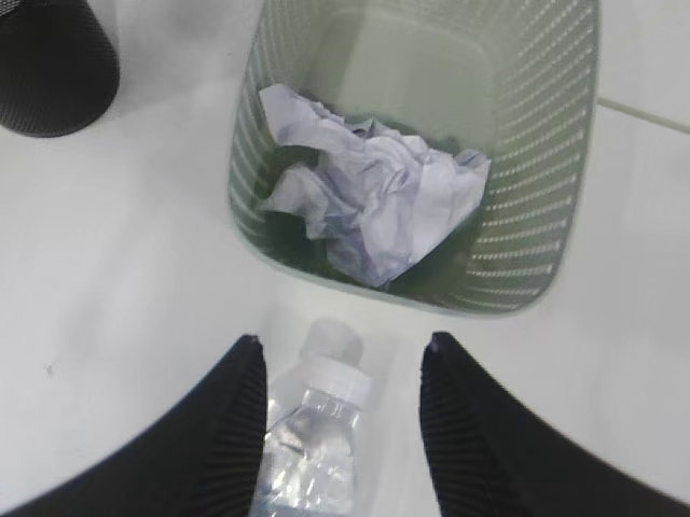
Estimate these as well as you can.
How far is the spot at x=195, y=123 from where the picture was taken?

12.3 in.

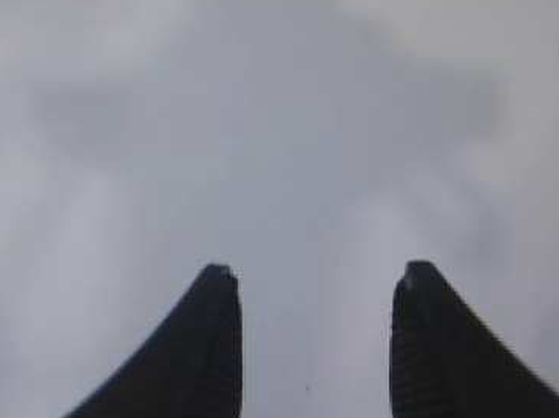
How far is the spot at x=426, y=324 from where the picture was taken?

3.8 in.

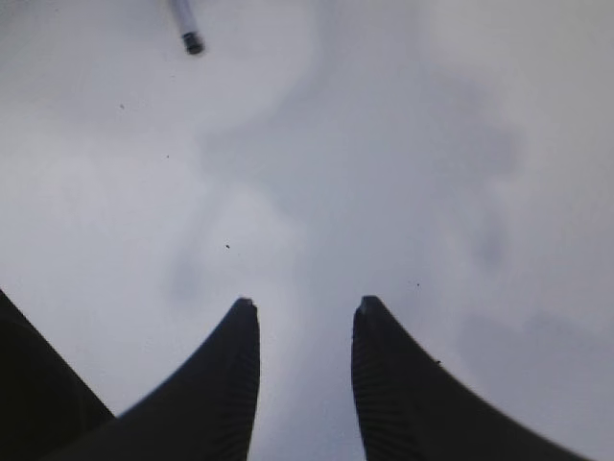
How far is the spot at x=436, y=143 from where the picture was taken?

9.6 in.

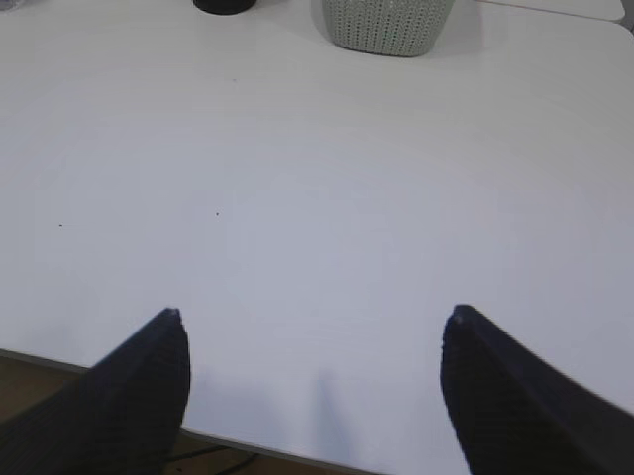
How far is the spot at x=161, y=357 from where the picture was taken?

3.9 in.

